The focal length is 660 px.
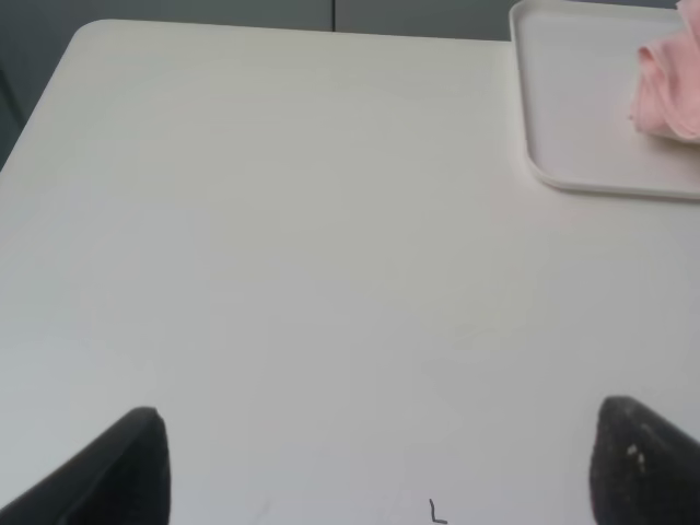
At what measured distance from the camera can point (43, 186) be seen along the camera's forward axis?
0.423 meters

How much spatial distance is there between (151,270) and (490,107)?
10.74 inches

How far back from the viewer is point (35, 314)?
1.185 ft

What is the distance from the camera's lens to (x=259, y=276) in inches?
15.16

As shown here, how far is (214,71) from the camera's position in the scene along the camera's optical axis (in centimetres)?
51.0

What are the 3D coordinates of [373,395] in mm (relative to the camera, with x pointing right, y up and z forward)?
(13, -69, 338)

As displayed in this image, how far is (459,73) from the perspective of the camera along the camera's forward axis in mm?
521

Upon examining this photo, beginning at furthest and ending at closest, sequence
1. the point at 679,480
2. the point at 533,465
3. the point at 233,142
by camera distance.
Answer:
the point at 233,142 → the point at 533,465 → the point at 679,480

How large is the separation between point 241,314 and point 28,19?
43.2 centimetres

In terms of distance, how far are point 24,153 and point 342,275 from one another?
231mm

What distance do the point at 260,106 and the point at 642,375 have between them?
30.8 cm

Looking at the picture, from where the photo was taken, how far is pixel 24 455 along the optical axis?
31.1cm

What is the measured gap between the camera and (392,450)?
12.58 inches

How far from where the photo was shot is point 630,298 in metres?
0.385

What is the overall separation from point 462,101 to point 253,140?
0.160m

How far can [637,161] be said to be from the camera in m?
0.460

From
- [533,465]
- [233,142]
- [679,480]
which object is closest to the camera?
[679,480]

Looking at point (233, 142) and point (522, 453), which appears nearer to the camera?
point (522, 453)

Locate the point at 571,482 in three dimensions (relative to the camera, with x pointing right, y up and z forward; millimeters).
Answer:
(103, -104, 311)

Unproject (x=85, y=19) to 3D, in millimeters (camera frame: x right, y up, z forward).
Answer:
(-244, 222, 623)

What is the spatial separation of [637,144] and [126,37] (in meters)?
0.395

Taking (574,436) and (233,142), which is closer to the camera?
(574,436)
